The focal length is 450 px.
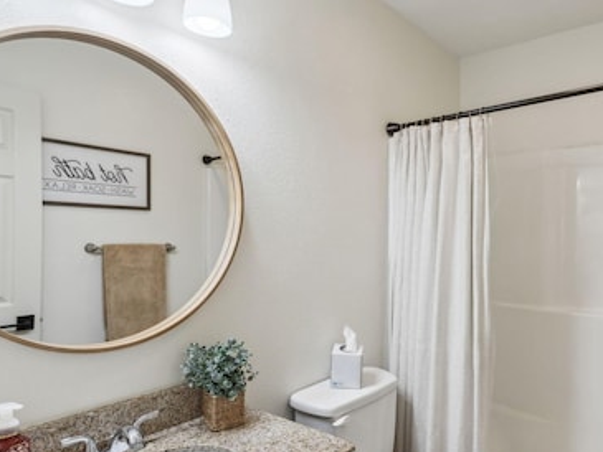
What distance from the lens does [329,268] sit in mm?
1790

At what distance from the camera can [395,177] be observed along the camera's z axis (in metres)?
2.02

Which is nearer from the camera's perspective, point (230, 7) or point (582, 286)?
point (230, 7)

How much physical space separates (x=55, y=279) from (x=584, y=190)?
7.49 feet

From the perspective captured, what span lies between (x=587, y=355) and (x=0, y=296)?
2384 mm

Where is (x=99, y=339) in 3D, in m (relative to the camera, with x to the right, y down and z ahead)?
(-0.49, 0.29, 1.20)

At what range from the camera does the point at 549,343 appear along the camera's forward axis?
2206mm

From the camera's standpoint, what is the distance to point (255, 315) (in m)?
1.53

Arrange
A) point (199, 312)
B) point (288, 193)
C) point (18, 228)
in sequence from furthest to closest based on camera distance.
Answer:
point (288, 193) → point (199, 312) → point (18, 228)

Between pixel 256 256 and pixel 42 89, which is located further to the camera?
pixel 256 256

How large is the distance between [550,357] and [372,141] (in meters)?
1.48

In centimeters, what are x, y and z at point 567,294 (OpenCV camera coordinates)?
(141, 36, 218)

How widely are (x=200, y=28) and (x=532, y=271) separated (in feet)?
6.51

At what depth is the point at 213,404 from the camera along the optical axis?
1.27 metres

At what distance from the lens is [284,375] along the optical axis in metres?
1.61

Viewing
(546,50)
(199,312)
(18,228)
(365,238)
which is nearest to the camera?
(18,228)

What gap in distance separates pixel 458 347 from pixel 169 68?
1419 millimetres

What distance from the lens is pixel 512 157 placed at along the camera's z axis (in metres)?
2.41

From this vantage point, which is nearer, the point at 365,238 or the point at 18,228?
the point at 18,228

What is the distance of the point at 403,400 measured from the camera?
6.27 feet

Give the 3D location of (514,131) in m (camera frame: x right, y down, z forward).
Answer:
(1.22, -0.54, 2.42)

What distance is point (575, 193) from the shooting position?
217 centimetres

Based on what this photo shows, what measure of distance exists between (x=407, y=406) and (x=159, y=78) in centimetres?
158
